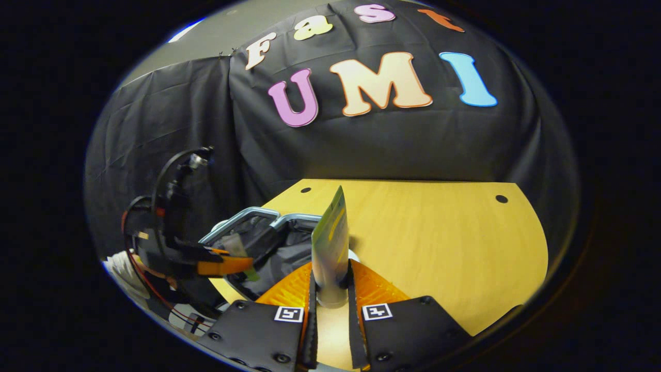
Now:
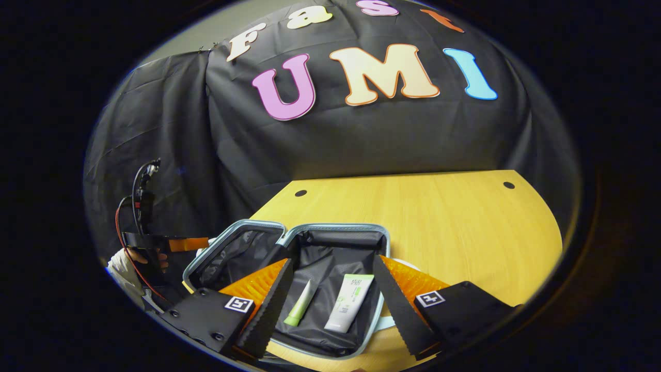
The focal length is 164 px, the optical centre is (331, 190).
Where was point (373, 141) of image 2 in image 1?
[368, 148]
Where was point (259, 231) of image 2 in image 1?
[262, 217]
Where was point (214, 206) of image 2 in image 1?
[234, 196]
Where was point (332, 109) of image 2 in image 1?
[332, 118]
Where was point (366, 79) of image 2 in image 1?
[361, 91]
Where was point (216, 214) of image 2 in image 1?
[235, 202]
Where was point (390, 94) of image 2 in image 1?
[383, 105]
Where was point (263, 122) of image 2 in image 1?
[278, 127]
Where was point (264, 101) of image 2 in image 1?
[278, 109]
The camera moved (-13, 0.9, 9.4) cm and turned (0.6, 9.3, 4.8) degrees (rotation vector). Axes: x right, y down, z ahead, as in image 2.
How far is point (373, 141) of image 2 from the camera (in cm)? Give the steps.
In image 1: (368, 148)
Lens distortion: too large to triangulate
Depth ≈ 59.9 cm
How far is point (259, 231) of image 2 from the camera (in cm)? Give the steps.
In image 1: (262, 217)
Lens distortion: too large to triangulate
Depth ≈ 45.0 cm
